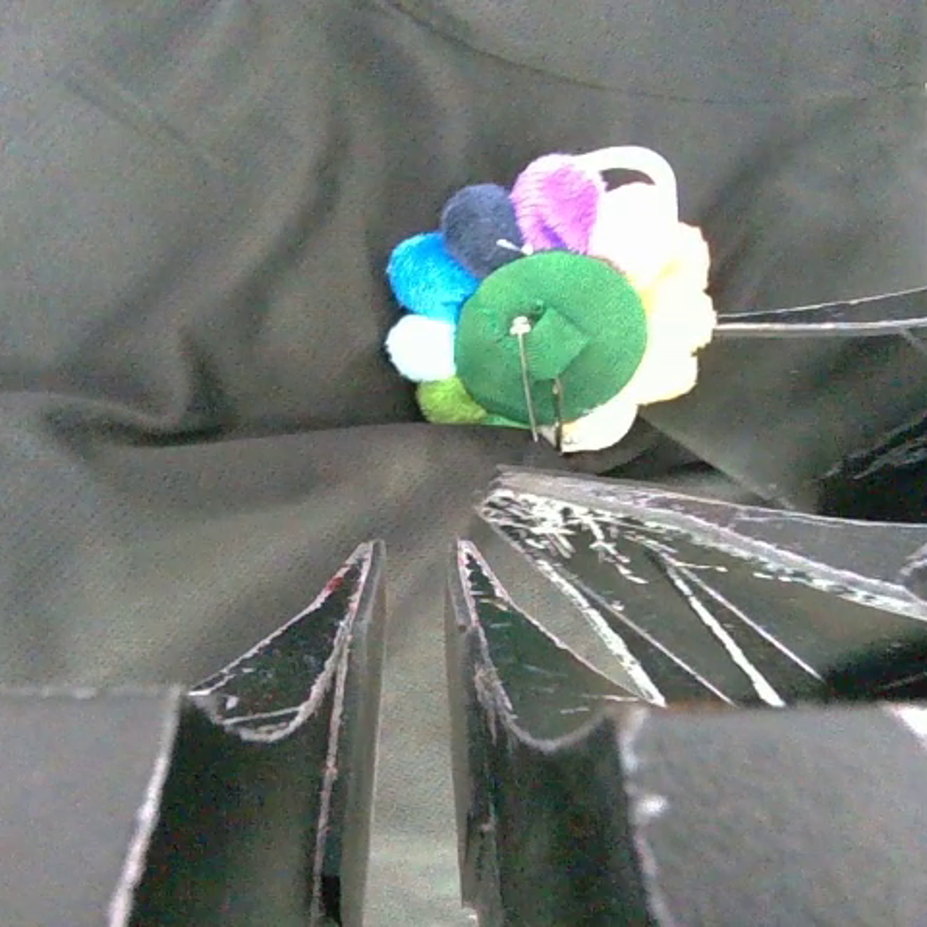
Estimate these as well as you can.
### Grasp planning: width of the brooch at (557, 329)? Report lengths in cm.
6.9 cm

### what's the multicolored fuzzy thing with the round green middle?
a flower-shaped plush brooch

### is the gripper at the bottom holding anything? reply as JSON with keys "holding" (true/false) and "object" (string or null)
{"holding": false, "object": null}

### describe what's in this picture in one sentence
A colorful plush flower with a green round center and a metal pin lies on wrinkled dark fabric, with black gripper jaws in the foreground.

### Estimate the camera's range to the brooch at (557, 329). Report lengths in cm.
15.6 cm

